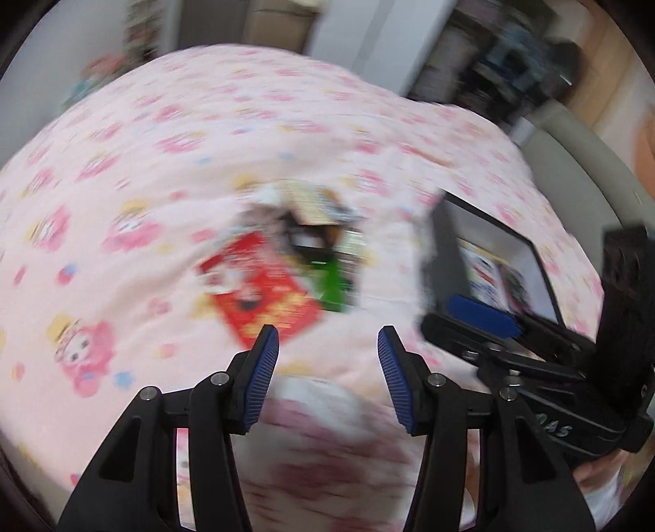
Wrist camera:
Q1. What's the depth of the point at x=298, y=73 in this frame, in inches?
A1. It's about 28.0 in away.

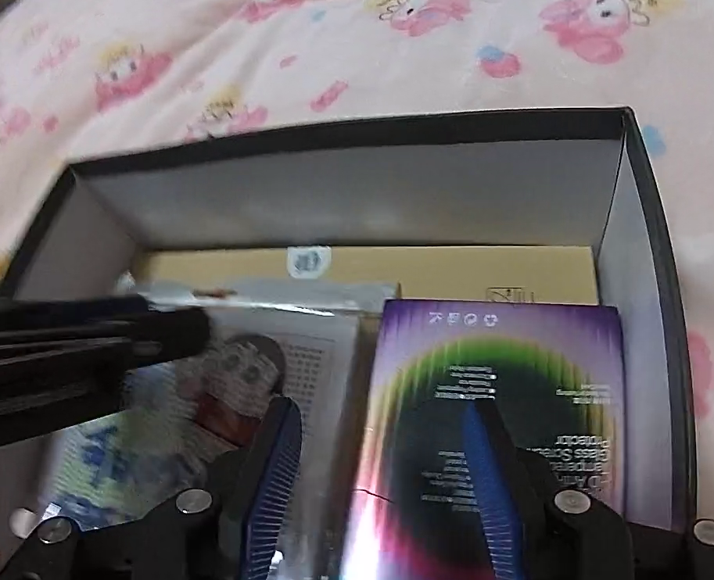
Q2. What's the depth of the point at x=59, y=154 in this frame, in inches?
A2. It's about 16.2 in away.

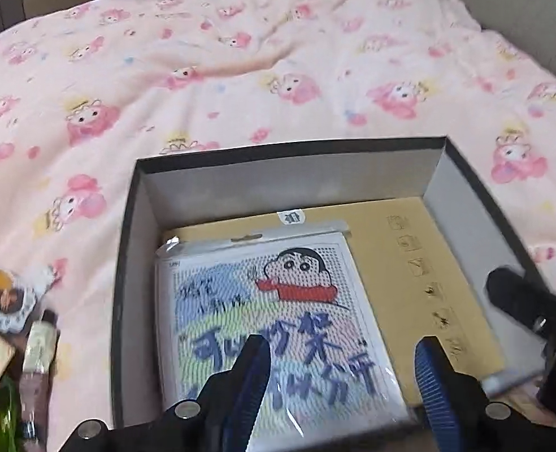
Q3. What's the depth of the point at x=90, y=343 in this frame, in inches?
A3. It's about 10.6 in away.

